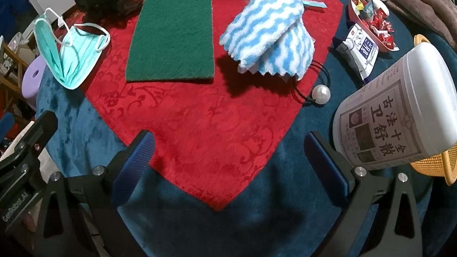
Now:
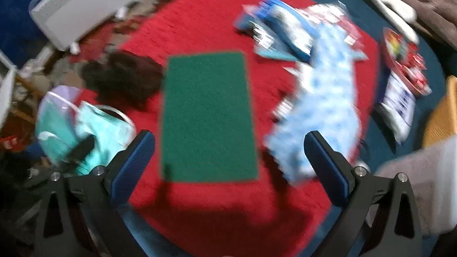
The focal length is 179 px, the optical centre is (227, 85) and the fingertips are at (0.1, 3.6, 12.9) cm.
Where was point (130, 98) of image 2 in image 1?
[112, 18]
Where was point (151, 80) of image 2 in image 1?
[132, 1]
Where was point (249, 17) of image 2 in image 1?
out of view
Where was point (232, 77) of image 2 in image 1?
[198, 2]
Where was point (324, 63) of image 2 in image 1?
out of view
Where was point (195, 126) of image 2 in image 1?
[162, 37]
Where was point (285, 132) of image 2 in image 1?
[235, 27]
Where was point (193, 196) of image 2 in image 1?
[151, 90]
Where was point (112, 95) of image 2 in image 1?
[98, 16]
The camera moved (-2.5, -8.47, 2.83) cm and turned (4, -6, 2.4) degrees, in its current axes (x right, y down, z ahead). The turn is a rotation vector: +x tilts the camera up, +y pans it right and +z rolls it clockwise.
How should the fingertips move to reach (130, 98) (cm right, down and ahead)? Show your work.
Match in image 1: (112, 18)
Lens distortion: too large to triangulate
Depth ~ 19.6 cm
Right of the camera ~ -11.8 cm
Down from the camera ~ 1.7 cm
Offset = (right, down, depth) - fingertips = (-11.8, 1.7, 19.6) - (0.1, 3.6, 12.9) = (-11.9, -1.9, 6.7) cm
Would closing now pinch that exact spot? no
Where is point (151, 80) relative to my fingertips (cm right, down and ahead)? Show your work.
Match in image 1: (132, 1)
Lens distortion: too large to triangulate
Depth ~ 18.6 cm
Right of the camera ~ -8.3 cm
Down from the camera ~ -0.5 cm
Offset = (right, down, depth) - fingertips = (-8.3, -0.5, 18.6) - (0.1, 3.6, 12.9) = (-8.4, -4.1, 5.7) cm
Would closing now pinch that exact spot? no
